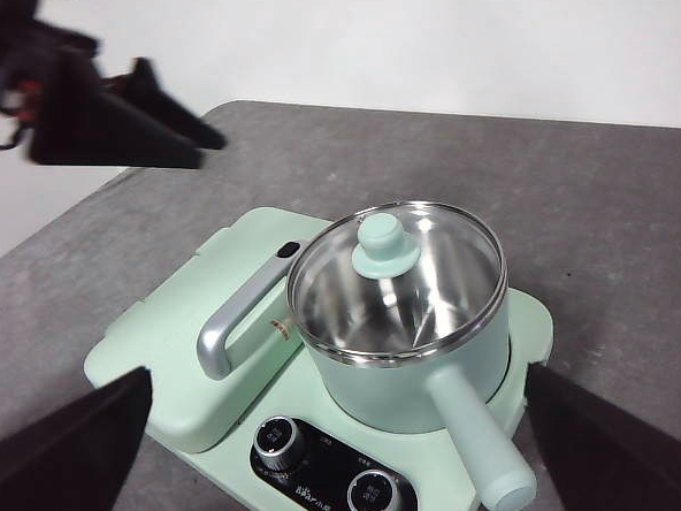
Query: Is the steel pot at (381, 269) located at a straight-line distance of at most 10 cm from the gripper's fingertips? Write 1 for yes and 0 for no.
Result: 0
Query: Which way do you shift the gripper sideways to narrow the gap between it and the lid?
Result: Right
